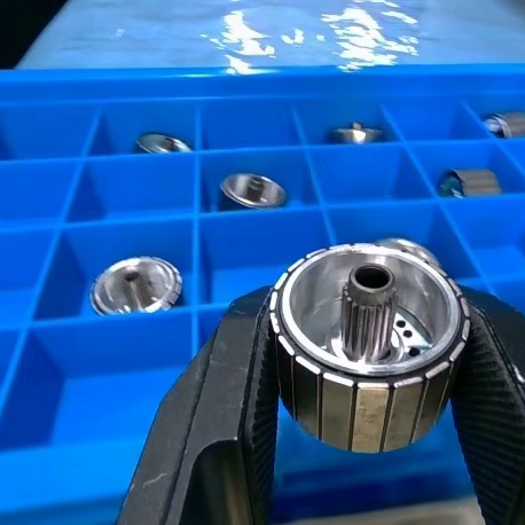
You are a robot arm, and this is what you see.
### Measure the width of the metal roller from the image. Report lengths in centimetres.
3.1 cm

